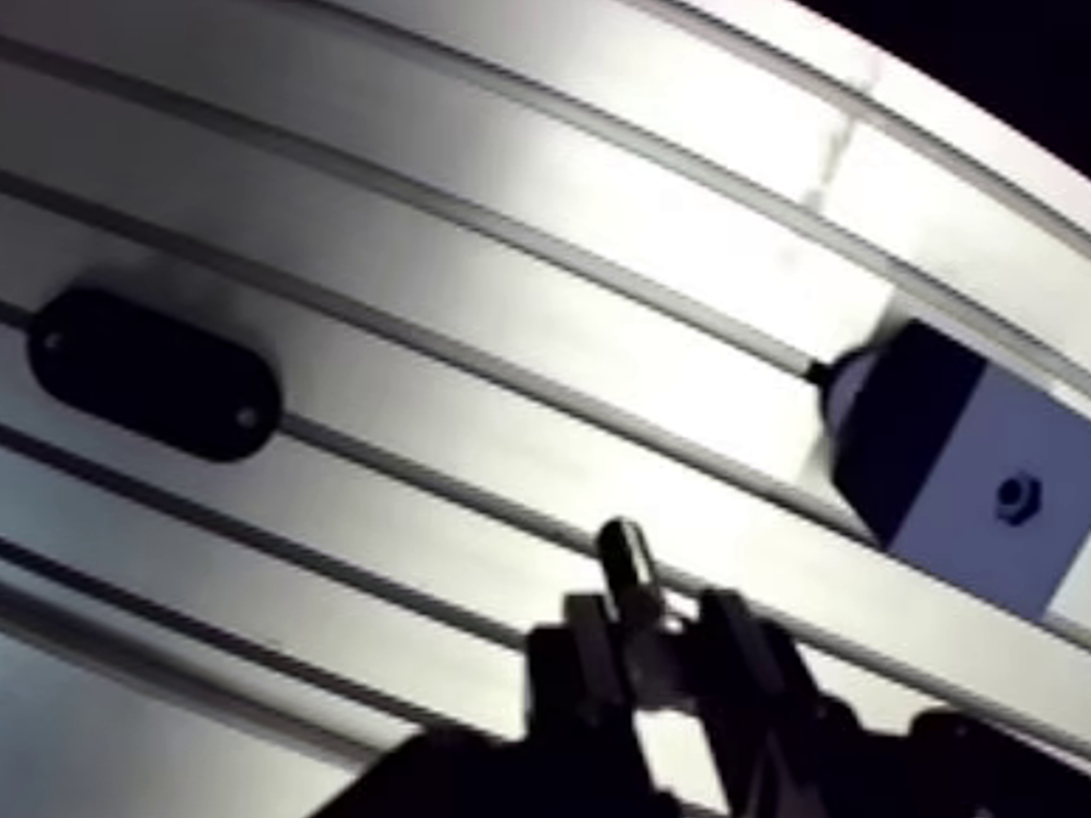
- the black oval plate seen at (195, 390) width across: 4.5 centimeters.
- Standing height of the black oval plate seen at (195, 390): 2.5 centimeters.
